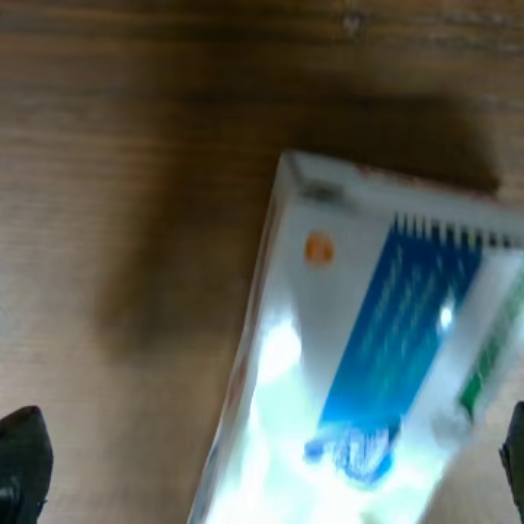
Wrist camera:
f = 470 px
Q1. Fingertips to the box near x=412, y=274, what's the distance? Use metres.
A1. 0.048

